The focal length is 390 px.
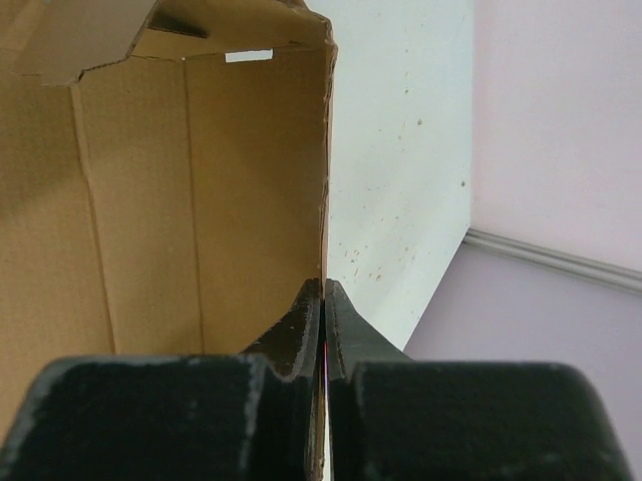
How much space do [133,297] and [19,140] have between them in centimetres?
9.1

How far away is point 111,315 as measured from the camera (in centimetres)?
20.3

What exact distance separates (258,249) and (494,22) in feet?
1.74

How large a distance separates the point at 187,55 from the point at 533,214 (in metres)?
0.73

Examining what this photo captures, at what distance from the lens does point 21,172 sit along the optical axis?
0.513ft

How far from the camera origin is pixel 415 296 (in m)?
0.67

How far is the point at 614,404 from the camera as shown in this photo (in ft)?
2.00

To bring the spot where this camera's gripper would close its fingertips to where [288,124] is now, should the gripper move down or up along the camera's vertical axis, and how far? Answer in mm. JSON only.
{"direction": "up", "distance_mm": 67}

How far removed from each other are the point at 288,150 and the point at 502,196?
696 millimetres

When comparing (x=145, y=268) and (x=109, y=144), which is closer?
(x=109, y=144)

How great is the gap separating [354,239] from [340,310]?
32.8cm

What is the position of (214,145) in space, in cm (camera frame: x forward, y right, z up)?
(19.6, -5.6, 4.9)

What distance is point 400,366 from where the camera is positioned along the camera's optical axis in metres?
0.03

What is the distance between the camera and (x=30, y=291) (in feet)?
0.56

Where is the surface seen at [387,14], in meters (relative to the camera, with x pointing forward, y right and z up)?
(0.366, 0.058, 0.215)

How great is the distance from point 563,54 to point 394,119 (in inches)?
11.17

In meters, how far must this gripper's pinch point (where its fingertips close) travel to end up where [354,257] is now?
0.30

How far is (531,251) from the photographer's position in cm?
81.4

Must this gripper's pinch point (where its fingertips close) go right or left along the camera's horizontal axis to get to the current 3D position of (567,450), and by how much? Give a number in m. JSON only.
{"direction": "right", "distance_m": 0.020}

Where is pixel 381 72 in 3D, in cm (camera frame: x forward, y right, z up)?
(38.4, 5.5, 16.8)

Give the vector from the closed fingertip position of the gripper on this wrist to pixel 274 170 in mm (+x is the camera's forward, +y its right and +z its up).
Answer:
(26, -22, 49)

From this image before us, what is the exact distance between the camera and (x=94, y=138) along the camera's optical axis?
6.90 inches

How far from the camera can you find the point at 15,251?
0.528ft

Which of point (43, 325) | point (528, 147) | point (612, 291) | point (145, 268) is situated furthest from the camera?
point (612, 291)

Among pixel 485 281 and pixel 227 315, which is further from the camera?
pixel 485 281

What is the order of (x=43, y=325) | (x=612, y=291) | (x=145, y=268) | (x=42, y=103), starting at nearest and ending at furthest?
(x=42, y=103) < (x=43, y=325) < (x=145, y=268) < (x=612, y=291)
